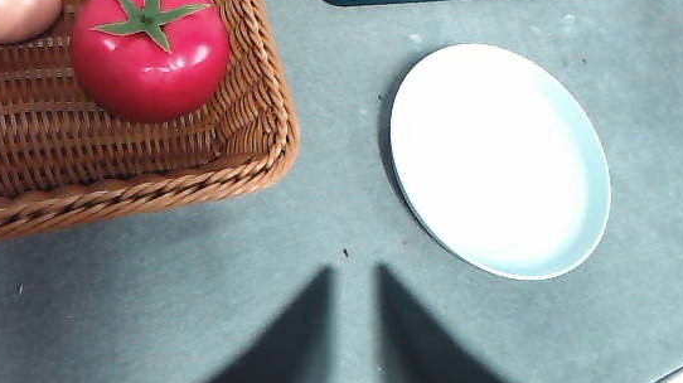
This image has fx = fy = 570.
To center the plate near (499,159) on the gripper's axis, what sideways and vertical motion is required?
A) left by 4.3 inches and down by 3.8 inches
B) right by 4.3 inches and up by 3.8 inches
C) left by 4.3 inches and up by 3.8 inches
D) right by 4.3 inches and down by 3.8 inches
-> D
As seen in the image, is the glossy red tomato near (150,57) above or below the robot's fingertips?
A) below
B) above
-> B
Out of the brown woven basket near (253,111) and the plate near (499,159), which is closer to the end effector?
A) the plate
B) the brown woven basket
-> B
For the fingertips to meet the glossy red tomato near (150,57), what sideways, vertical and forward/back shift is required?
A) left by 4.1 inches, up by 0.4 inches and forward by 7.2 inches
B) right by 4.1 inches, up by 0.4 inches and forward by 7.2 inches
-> A
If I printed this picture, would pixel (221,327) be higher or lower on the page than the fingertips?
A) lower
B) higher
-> A
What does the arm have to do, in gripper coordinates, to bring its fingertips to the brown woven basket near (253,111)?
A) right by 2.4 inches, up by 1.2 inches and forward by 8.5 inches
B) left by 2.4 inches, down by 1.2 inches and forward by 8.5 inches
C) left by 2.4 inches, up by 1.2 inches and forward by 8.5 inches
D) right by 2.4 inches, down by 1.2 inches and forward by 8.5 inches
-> B
